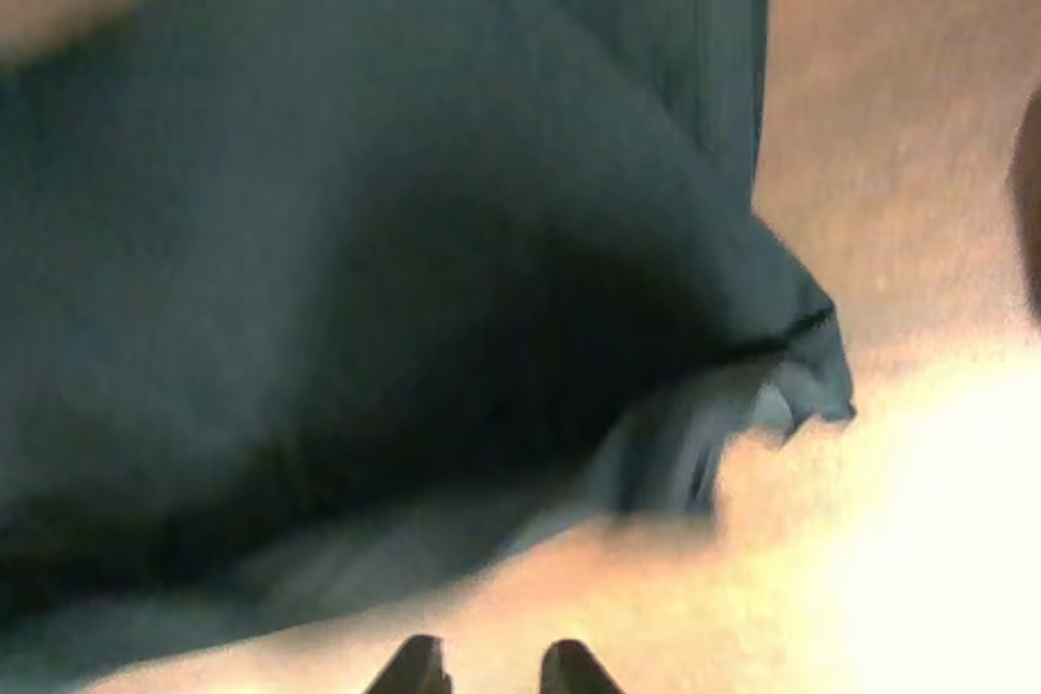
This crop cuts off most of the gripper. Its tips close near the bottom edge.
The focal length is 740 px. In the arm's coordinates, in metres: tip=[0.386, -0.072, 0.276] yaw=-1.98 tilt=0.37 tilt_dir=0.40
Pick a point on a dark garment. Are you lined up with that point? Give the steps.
Dark garment: pixel (307, 295)
Where the gripper would land: (648, 379)
Offset right in the image: about -0.192 m
Offset up in the image: about 0.038 m
Image right, in the arm's axes = (cos(yaw), sin(yaw)) = (cos(-1.98), sin(-1.98)) = (-0.398, -0.917)
Image up, in the arm's axes = (-sin(yaw), cos(yaw)) = (0.917, -0.398)
Move = offset right * image right + offset up * image up = -0.192 * (-0.398, -0.917) + 0.038 * (0.917, -0.398) = (0.111, 0.161) m
Target = tip + move = (0.386, -0.072) + (0.111, 0.161) = (0.497, 0.089) m
Length of the move = sqrt(0.111^2 + 0.161^2) = 0.196 m
Lined up (within 0.02 m)? 0.196 >= 0.02, so no
